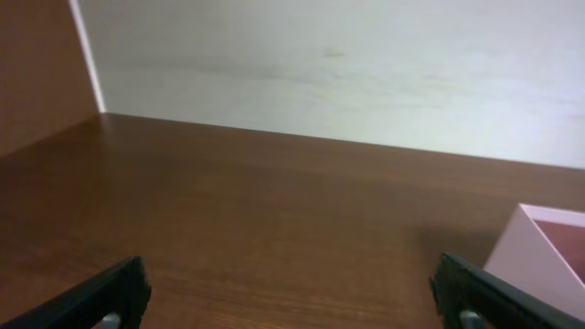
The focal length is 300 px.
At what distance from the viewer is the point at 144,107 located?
0.670m

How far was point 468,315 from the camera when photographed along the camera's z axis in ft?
0.264

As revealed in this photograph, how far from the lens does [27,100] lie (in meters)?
0.519

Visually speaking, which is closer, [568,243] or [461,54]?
[568,243]

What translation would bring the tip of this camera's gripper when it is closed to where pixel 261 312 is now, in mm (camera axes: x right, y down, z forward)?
(-28, 102, 177)

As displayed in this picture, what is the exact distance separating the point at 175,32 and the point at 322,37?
287 millimetres

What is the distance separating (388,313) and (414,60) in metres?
0.436

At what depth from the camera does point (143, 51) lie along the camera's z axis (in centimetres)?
60.9

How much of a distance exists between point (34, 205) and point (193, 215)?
209 millimetres

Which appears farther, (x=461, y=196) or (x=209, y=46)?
(x=209, y=46)

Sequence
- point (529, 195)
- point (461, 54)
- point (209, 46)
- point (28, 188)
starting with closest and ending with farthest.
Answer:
point (28, 188) → point (529, 195) → point (461, 54) → point (209, 46)

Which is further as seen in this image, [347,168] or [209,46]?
[209,46]

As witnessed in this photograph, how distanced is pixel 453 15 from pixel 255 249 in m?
0.491

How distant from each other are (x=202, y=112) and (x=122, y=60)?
0.198 metres

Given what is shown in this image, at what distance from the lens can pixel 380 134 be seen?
611 mm

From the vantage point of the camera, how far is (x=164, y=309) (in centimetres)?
26.8

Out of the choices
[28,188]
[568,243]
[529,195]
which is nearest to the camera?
[568,243]

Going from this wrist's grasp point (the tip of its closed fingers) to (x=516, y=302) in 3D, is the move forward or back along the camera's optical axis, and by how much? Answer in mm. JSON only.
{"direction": "back", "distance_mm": 32}

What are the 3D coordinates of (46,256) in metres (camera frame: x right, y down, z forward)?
(-0.263, 0.097, 0.312)

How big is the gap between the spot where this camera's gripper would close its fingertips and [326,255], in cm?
25.6

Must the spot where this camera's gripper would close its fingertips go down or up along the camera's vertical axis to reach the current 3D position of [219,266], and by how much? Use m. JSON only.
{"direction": "down", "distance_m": 0.075}

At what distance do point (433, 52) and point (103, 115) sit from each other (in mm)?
705

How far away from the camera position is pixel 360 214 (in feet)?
1.345

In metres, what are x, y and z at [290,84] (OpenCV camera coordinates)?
(-0.006, -0.161, 0.592)

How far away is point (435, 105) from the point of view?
56.5cm

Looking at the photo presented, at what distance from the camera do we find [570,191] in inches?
19.62

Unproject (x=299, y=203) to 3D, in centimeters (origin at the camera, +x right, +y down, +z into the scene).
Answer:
(0.9, 5.4, 42.3)
